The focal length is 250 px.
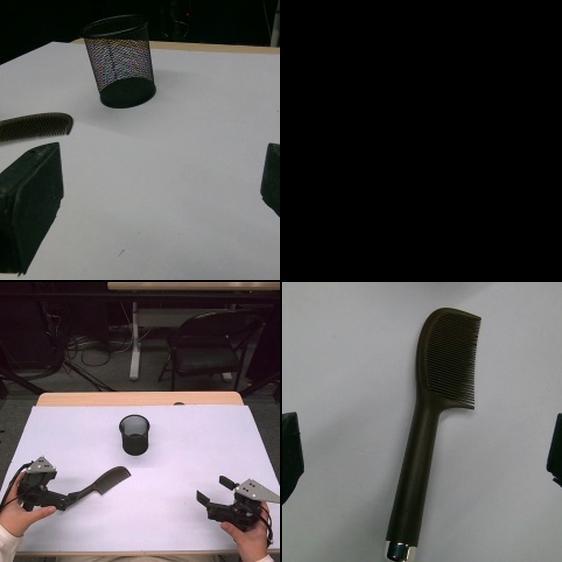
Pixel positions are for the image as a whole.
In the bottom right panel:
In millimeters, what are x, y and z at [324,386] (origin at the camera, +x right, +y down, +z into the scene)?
(-76, -28, 193)

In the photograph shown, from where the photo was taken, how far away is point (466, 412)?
0.203 metres

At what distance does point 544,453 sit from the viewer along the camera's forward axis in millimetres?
199

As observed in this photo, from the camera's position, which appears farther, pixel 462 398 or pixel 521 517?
pixel 462 398

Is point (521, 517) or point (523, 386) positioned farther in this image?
point (523, 386)

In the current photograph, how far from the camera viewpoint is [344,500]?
0.162 m

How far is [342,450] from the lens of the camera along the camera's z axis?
0.575 feet

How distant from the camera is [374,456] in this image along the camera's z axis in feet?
0.581

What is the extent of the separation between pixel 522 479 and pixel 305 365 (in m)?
0.188

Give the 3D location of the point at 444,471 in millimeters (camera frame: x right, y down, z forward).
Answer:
(16, 35, 181)

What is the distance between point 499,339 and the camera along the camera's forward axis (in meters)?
0.240

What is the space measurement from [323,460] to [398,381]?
0.083 metres

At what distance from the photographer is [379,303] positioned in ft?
0.777

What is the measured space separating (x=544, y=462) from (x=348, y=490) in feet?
0.477

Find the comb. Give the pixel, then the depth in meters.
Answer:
(436, 422), 0.183 meters

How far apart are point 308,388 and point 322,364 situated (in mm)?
25

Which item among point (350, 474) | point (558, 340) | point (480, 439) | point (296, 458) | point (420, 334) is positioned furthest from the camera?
point (558, 340)

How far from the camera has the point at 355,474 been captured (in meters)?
0.170
